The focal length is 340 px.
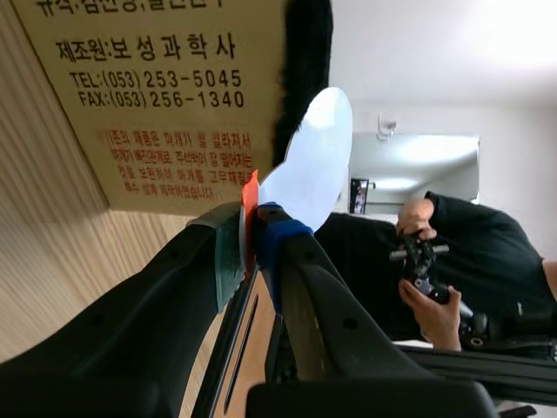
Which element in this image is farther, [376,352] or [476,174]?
[476,174]

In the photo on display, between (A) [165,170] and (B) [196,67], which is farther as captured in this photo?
(A) [165,170]

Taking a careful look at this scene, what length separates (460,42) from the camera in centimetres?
162.7

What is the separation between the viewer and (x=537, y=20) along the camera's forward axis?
1.43m

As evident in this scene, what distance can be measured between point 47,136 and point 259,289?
1.383ft

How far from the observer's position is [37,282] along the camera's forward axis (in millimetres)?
151

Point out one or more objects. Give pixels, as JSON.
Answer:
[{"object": "person", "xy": [470, 253]}, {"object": "white disc", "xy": [313, 157]}]

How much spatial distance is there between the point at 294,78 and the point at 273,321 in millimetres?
650

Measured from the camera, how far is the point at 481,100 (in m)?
2.19

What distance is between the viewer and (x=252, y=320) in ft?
1.65

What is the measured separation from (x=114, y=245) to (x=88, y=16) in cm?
12.7

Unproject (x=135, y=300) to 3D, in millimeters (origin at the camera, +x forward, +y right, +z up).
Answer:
(69, -30, -19)

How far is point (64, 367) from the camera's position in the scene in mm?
53

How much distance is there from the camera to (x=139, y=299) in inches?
2.75

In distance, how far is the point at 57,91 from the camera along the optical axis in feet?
0.46

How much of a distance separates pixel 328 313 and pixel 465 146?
274.6 centimetres

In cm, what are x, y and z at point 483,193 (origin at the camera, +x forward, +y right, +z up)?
(231.6, 136.8, 9.0)

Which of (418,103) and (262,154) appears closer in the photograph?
(262,154)
